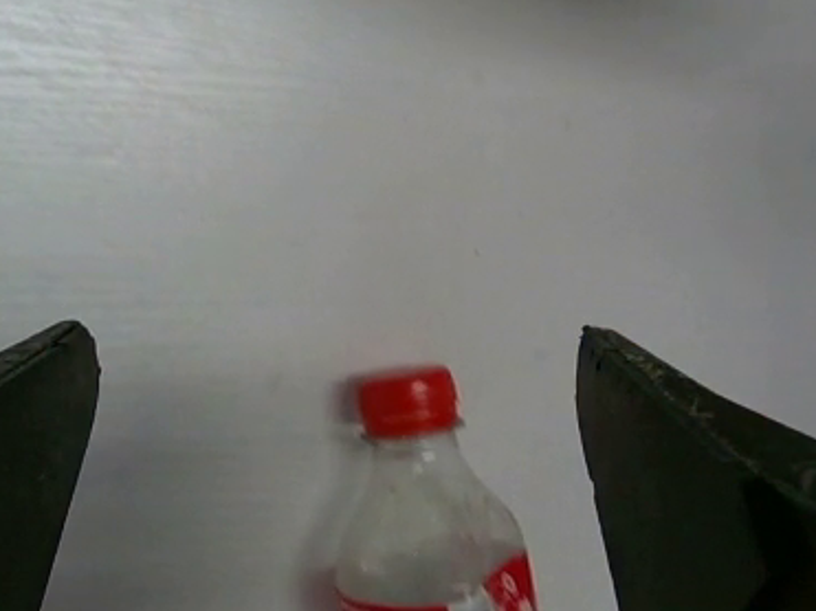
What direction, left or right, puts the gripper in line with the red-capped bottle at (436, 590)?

right

